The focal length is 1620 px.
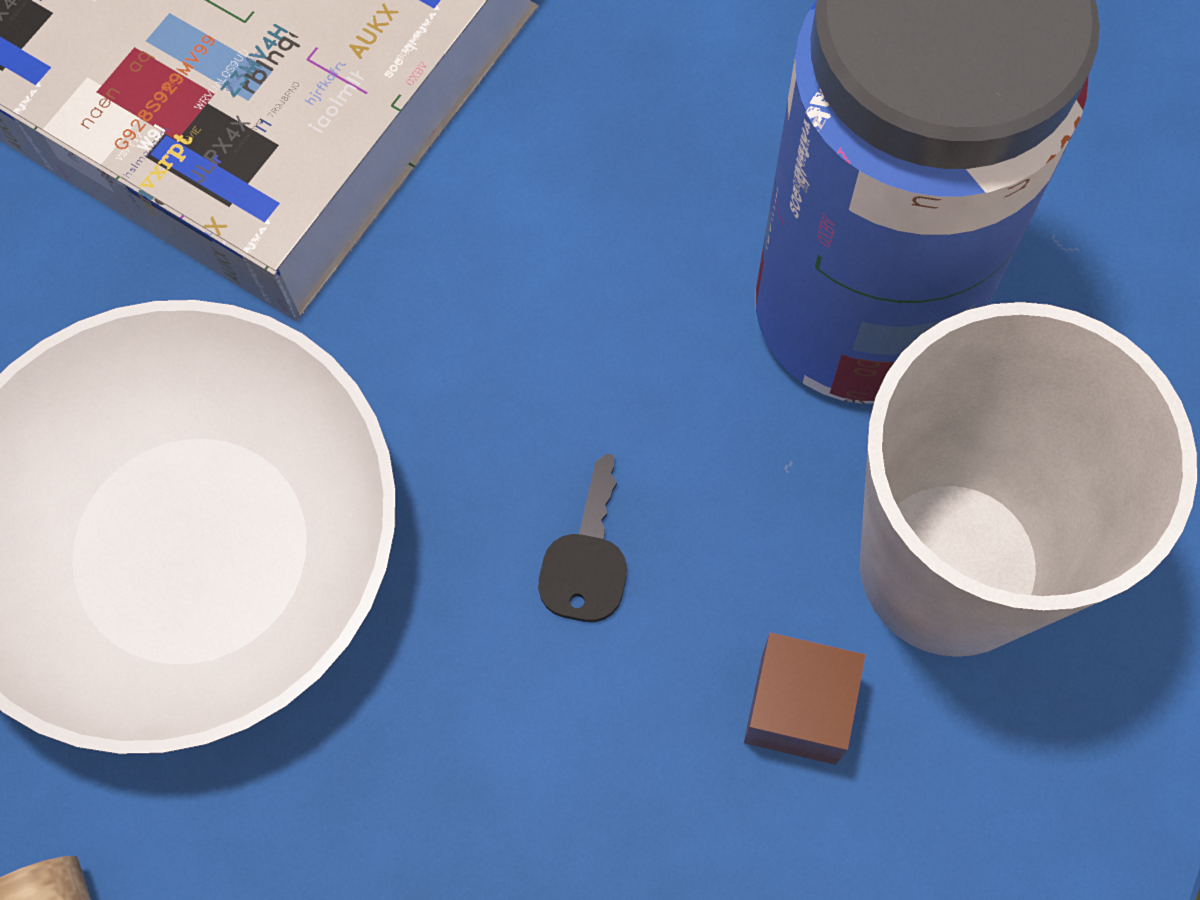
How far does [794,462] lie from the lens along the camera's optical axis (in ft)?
1.474

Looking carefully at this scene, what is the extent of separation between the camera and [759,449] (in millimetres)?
451

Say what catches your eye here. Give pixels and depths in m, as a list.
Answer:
- jar (910, 171): 0.335 m
- key (586, 559): 0.438 m

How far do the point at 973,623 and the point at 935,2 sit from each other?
13.8 cm

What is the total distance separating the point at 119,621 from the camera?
433 millimetres

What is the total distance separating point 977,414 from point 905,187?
0.087 metres

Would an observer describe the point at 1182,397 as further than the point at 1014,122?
Yes

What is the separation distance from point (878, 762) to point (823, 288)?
12.5cm

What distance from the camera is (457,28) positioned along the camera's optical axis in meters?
0.461

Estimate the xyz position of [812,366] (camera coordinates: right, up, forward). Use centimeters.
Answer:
(5.7, 2.3, 43.7)

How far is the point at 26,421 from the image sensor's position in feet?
1.422

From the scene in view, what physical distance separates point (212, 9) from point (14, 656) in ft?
0.624

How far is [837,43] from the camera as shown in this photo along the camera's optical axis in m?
0.326

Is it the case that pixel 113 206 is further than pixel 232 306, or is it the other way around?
pixel 113 206

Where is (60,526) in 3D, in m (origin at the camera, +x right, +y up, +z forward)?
(-0.147, -0.021, 0.440)

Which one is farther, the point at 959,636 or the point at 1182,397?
the point at 1182,397

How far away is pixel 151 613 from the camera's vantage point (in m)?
0.434

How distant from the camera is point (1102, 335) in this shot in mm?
359
